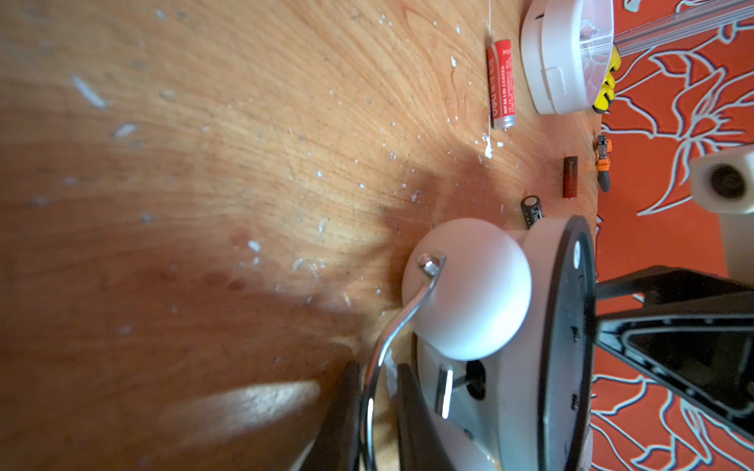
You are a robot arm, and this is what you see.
How far forward is the red battery at (498, 51), measured from the fingertips along where the gripper points? Use a full sentence. Answer: Depth-wise, along the approach, the red battery at (498, 51) lies in front of the fingers by 12.8 cm.
Gripper needs to go left or right to reach the red battery at (498, 51)? Use a full sentence. Answer: The red battery at (498, 51) lies to the gripper's right.
